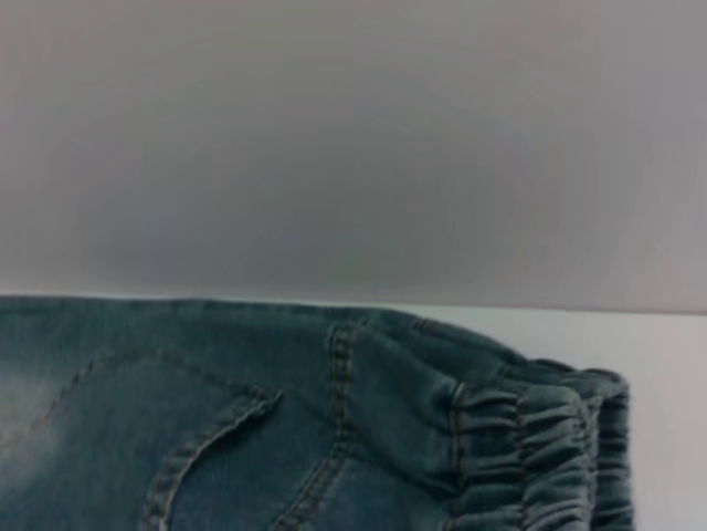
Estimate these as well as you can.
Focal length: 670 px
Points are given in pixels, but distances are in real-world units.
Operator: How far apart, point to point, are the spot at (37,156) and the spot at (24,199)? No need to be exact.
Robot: 36 millimeters
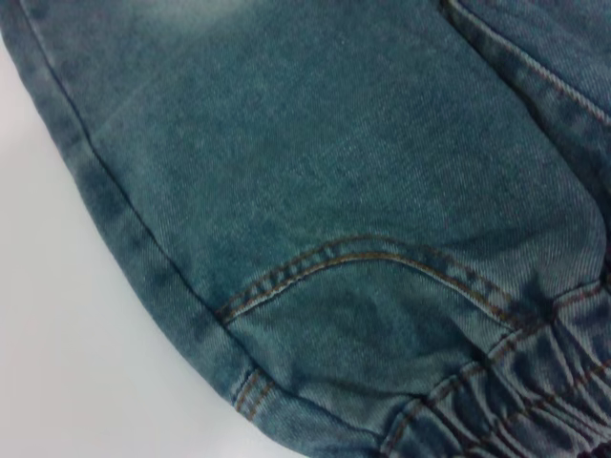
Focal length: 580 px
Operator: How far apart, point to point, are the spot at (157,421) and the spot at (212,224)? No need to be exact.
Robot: 80 millimeters
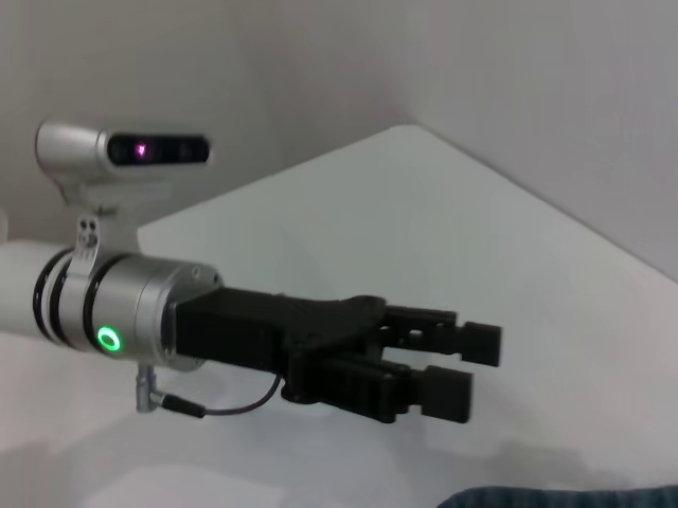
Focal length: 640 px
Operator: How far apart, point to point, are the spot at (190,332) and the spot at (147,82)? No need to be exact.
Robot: 932 millimeters
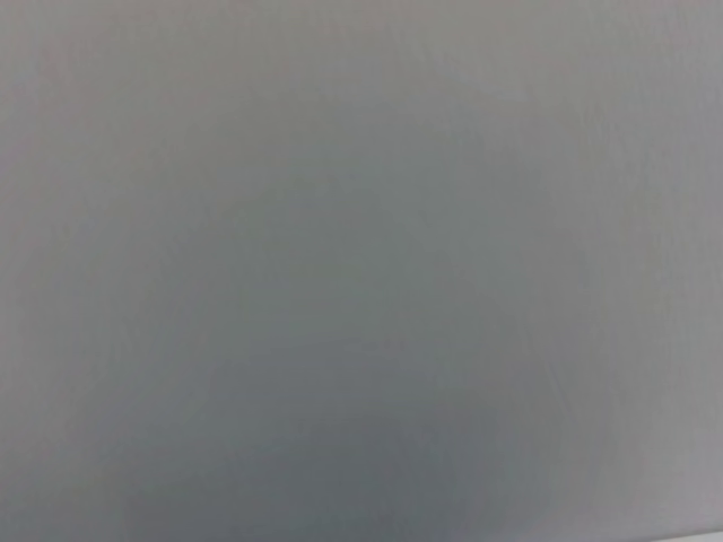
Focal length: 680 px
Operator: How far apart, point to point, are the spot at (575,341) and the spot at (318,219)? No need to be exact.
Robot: 136 millimeters
